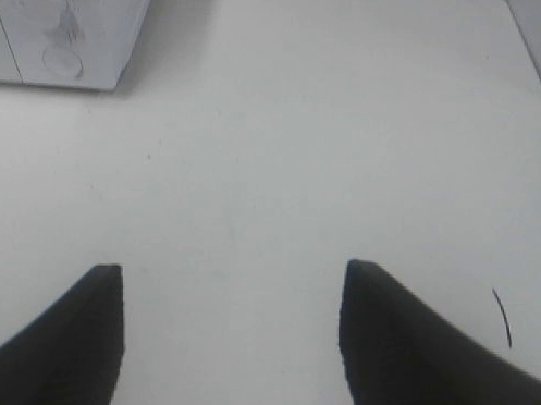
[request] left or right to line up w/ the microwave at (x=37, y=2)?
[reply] left
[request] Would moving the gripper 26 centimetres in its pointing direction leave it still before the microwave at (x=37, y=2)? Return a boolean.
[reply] True
